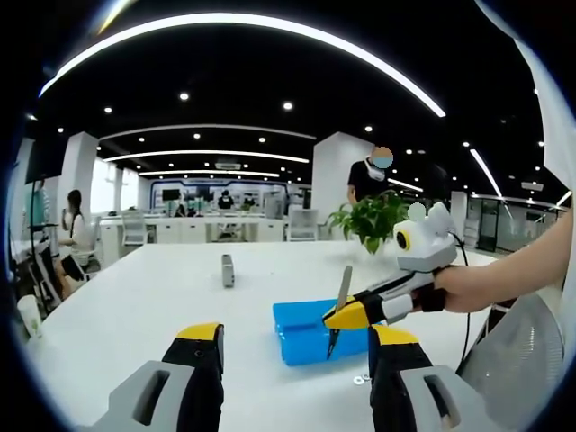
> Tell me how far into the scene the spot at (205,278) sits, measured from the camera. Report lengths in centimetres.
53.9 cm
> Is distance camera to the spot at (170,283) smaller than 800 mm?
Yes
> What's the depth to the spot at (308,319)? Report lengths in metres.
0.344 m
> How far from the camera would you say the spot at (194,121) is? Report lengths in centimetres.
281.8 cm
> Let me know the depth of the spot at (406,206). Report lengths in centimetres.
74.2 cm
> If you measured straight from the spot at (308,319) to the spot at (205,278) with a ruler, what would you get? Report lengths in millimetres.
370 mm
